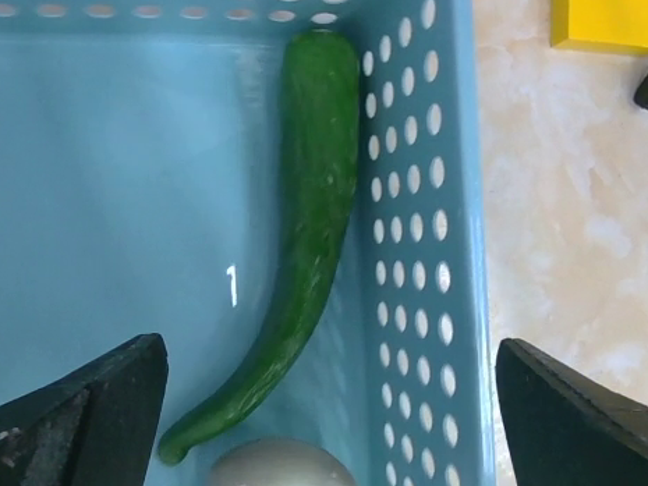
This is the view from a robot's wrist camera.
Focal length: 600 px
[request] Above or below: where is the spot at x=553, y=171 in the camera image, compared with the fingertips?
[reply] Above
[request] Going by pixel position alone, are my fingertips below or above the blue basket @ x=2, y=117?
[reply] Below
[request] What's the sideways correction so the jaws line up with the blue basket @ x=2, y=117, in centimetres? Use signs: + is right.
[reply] -11.1
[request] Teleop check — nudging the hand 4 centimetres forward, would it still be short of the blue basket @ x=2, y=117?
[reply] Yes
